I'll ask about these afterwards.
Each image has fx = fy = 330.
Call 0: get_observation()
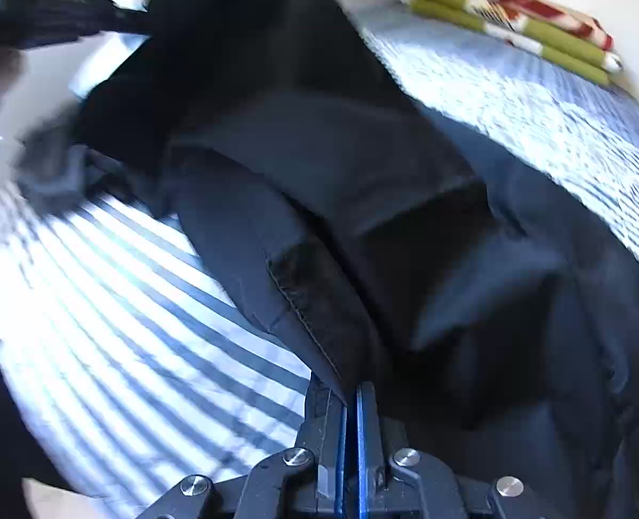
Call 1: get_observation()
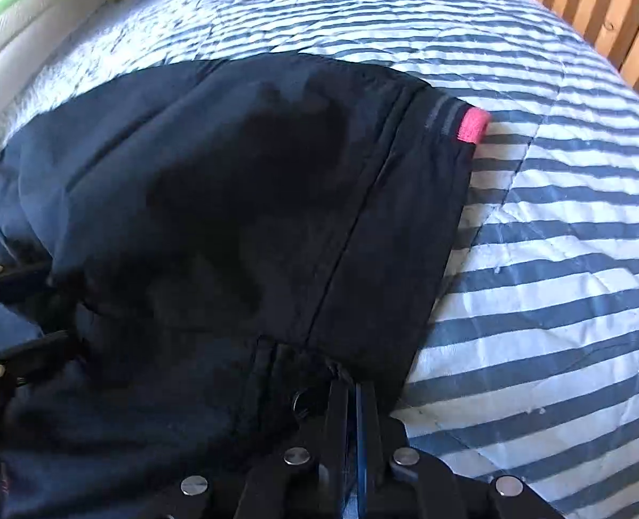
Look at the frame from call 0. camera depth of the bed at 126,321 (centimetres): 23.1
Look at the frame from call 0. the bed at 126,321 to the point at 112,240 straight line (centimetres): 10.6
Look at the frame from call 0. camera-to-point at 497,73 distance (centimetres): 59.1
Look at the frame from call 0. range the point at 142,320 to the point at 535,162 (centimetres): 46.2
